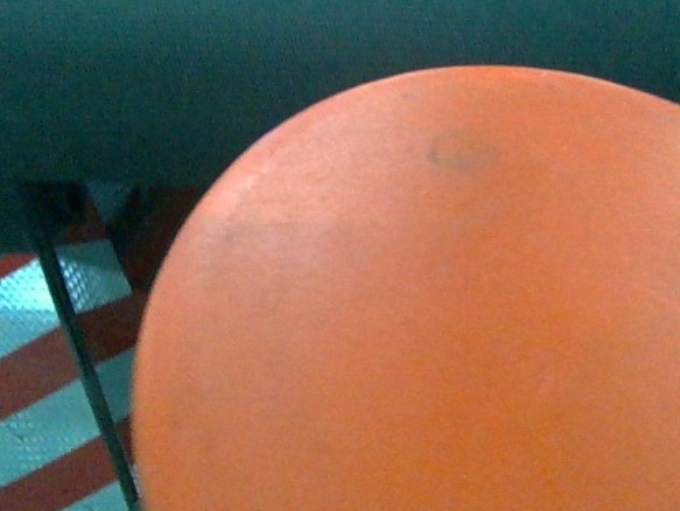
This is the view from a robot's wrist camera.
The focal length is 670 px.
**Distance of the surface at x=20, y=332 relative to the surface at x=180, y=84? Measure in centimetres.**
approximately 50.1 centimetres

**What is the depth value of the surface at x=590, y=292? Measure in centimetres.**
approximately 6.2 centimetres

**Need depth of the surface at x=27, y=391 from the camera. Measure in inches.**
approximately 26.0 inches

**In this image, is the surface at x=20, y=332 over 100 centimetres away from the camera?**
nope

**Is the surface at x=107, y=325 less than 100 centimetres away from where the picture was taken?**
yep

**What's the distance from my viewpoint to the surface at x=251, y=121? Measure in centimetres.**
approximately 20.8 centimetres

